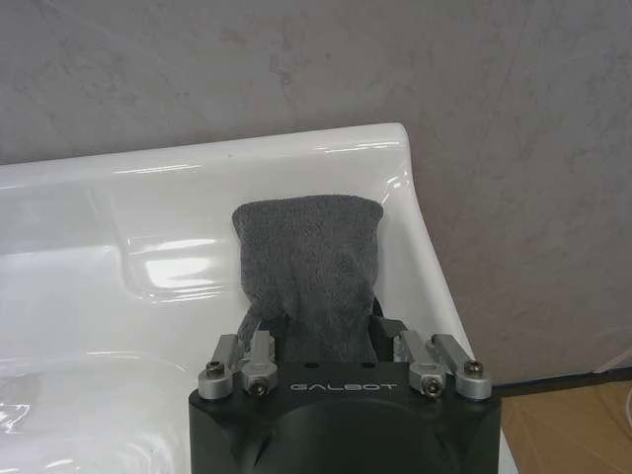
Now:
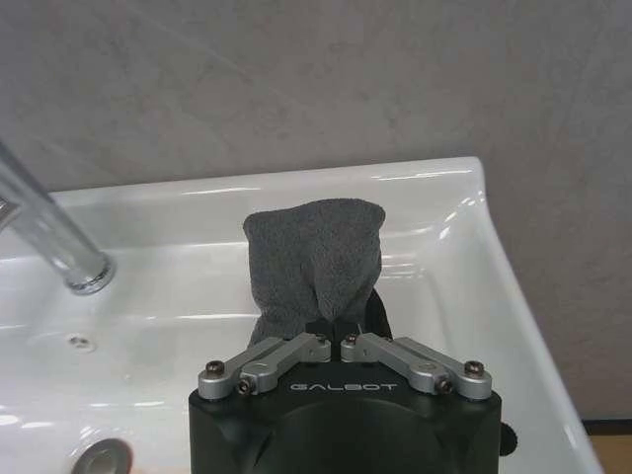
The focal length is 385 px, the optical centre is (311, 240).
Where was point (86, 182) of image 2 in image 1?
out of view
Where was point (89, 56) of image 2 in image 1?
out of view
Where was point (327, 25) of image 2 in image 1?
out of view
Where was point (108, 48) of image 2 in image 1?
out of view
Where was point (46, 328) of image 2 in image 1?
out of view
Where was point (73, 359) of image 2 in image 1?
out of view
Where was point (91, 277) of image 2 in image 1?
out of view
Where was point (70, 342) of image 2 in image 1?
out of view
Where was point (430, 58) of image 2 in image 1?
out of view
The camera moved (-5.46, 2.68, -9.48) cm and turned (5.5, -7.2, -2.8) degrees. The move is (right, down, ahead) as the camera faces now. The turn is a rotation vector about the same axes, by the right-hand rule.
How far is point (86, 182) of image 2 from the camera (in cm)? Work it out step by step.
Match in image 1: out of view, so can't triangulate
Depth ≈ 38.7 cm
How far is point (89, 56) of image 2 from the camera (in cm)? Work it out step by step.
Match in image 1: out of view, so can't triangulate
Depth ≈ 29.6 cm
